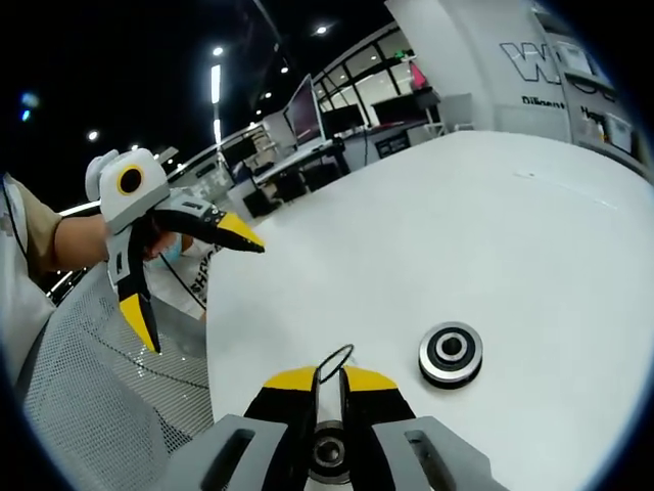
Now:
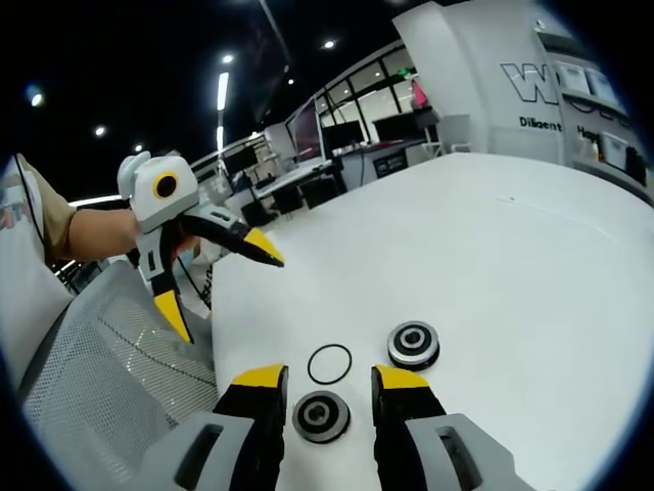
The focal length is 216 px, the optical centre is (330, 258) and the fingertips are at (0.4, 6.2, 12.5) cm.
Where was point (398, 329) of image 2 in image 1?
[431, 334]
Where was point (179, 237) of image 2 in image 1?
[154, 235]
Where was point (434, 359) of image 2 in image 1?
[476, 373]
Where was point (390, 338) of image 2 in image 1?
[422, 345]
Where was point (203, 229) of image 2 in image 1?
[177, 222]
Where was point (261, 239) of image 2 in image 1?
[235, 223]
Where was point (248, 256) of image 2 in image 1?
[225, 244]
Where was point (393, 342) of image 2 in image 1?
[427, 351]
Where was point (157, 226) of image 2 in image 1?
[127, 225]
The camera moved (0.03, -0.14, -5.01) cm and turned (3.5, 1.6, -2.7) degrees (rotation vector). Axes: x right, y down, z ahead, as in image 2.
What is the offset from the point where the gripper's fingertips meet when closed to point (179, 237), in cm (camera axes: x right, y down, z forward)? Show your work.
Match in image 1: (154, 235)
Lens distortion: too large to triangulate
Estimated depth ≈ 21.5 cm
Right of the camera ≈ -18.3 cm
Down from the camera ≈ -2.5 cm
Offset = (right, down, depth) - fingertips = (-18.3, -2.5, 21.5) - (0.4, 6.2, 12.5) = (-18.7, -8.7, 9.0) cm
Between the fingers? no
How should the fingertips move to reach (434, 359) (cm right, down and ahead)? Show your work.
Match in image 1: (476, 373)
Lens distortion: too large to triangulate
Estimated depth ≈ 14.5 cm
Right of the camera ≈ 8.4 cm
Down from the camera ≈ 8.1 cm
Offset = (right, down, depth) - fingertips = (8.4, 8.1, 14.5) - (0.4, 6.2, 12.5) = (8.0, 1.9, 2.0) cm
Between the fingers? no
